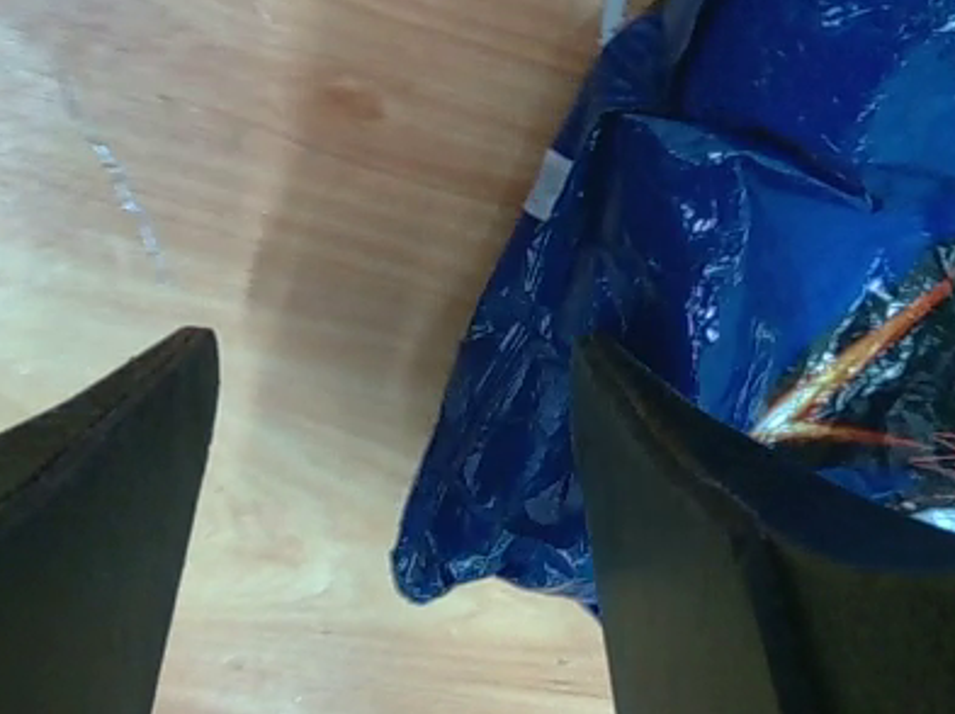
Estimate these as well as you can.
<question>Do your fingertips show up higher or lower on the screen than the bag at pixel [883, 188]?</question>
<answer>lower</answer>
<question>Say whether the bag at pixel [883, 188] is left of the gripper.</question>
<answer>no</answer>
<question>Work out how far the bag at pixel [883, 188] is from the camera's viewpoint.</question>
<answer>130mm</answer>
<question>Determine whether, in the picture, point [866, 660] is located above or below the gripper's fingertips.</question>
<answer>below</answer>
